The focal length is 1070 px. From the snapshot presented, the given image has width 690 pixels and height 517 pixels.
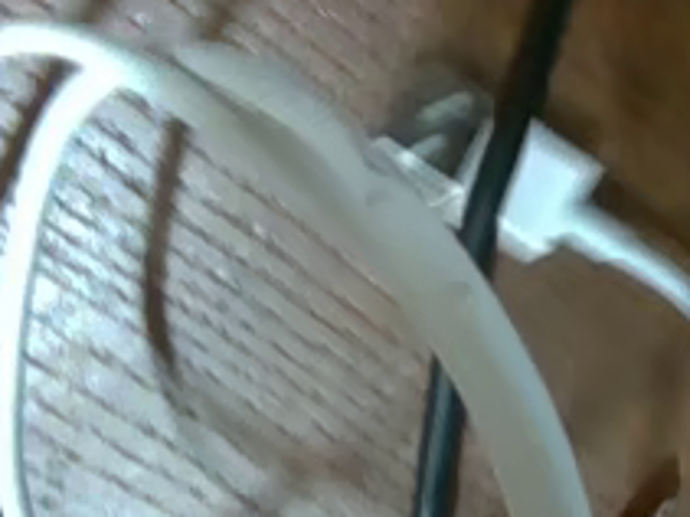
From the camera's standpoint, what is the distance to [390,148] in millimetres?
134

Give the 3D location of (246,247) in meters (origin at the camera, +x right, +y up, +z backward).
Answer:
(-0.011, 0.001, -0.140)

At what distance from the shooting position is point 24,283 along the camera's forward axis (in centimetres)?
14.2

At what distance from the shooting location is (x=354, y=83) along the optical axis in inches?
5.22

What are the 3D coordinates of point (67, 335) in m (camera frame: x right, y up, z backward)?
(-0.034, -0.010, -0.146)

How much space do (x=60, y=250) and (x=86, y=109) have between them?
0.018 m

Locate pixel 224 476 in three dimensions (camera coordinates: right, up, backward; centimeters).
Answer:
(-1.6, -3.0, -15.1)

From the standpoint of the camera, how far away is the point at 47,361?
0.147m

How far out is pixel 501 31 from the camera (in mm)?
129

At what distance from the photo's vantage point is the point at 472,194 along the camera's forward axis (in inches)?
4.95

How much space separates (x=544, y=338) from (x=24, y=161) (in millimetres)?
68

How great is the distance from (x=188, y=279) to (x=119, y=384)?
17mm

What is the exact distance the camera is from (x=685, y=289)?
0.136m

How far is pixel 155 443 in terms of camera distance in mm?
150

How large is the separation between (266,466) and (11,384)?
3.4cm

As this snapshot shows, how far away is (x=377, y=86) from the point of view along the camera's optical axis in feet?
0.435

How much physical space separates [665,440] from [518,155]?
0.050 metres
